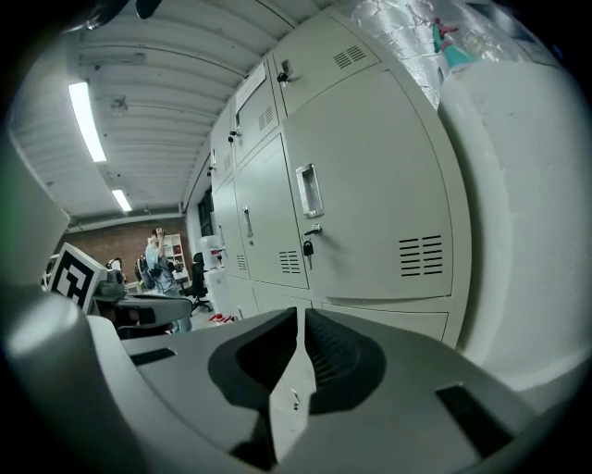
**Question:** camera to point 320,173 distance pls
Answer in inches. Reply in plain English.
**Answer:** By my estimate, point 320,173 is 10.1 inches from the camera.

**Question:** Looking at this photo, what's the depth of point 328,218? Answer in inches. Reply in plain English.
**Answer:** Along the camera's viewing axis, point 328,218 is 10.2 inches out.

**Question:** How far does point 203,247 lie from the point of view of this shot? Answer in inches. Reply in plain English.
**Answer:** The depth of point 203,247 is 73.9 inches.

